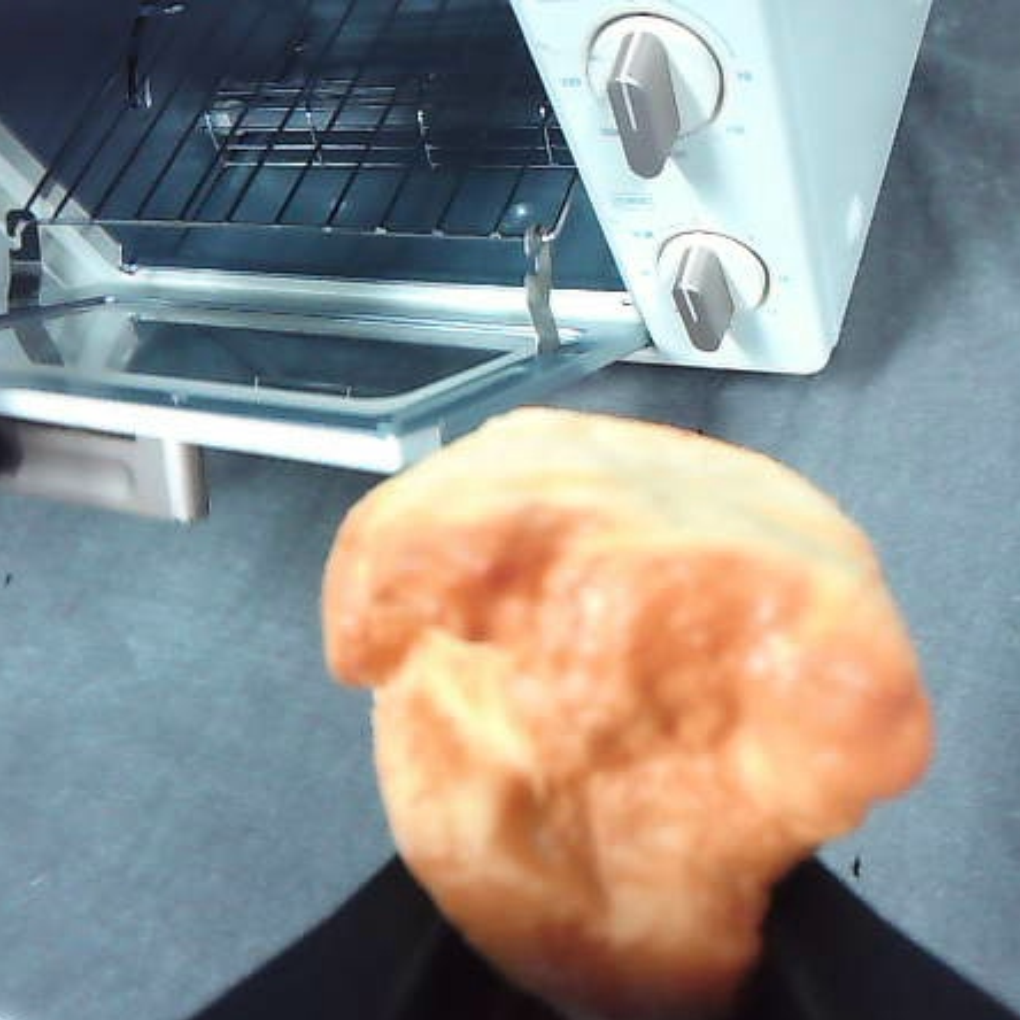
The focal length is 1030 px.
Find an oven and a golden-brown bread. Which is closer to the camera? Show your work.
Oven: at (809, 207), depth ≈ 30.4 cm
Golden-brown bread: at (614, 713), depth ≈ 7.5 cm
Depths: 7.5 < 30.4
Closer to the camera: golden-brown bread
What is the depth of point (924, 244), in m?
0.410
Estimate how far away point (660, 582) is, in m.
0.075
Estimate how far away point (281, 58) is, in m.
0.505
